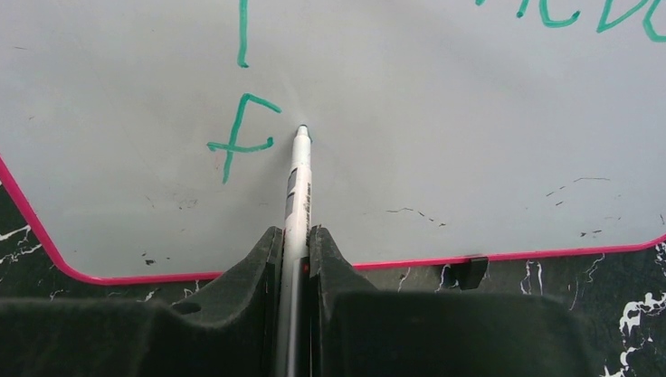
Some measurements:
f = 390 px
Q: From the camera, how far is the point at 258,70? (Unit: cm)
A: 16.3
Q: From the camera, how far is the point at 645,372? (Unit: cm)
A: 31.1
Q: From the camera, how far is the point at 218,199? (Unit: cm)
A: 20.8
